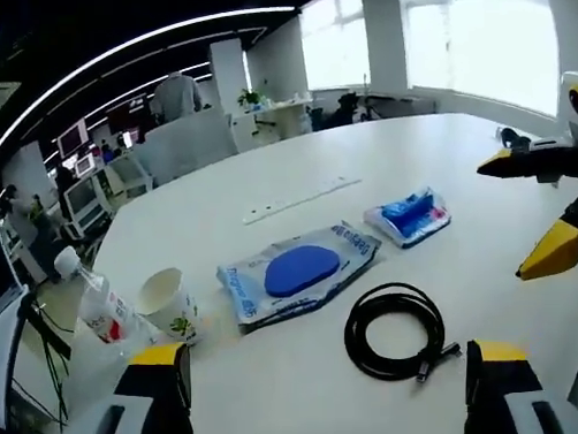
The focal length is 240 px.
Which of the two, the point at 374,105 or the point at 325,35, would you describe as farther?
the point at 325,35

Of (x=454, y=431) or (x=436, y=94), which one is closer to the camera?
(x=454, y=431)

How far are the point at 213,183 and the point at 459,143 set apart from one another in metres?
0.921

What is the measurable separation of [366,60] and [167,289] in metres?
3.532

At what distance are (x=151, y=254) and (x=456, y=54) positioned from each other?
2.827 meters

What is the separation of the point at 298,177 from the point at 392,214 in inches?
13.01

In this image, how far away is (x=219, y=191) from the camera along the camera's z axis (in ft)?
2.237

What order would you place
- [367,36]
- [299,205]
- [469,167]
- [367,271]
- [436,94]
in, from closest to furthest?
[367,271] → [299,205] → [469,167] → [436,94] → [367,36]

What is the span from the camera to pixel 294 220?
1.525 ft

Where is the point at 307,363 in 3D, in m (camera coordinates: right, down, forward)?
(0.016, 0.150, 0.219)

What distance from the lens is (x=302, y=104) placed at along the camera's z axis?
3.205 metres

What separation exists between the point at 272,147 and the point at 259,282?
2.534ft

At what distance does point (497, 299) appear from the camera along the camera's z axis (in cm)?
21.0

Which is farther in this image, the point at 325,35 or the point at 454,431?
the point at 325,35

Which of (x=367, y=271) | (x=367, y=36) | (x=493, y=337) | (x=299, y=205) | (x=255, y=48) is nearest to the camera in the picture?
(x=493, y=337)

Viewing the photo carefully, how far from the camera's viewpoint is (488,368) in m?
0.051

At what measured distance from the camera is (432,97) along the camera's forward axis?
6.792 feet

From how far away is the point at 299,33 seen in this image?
3.659 meters

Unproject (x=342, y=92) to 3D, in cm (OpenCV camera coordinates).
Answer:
(59.3, -151.4, 262.2)

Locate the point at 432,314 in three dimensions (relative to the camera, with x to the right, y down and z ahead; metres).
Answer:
(0.158, 0.107, 0.221)

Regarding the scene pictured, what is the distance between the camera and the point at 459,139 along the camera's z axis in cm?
79.0

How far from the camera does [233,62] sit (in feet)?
15.548

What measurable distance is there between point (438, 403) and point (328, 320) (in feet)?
0.511
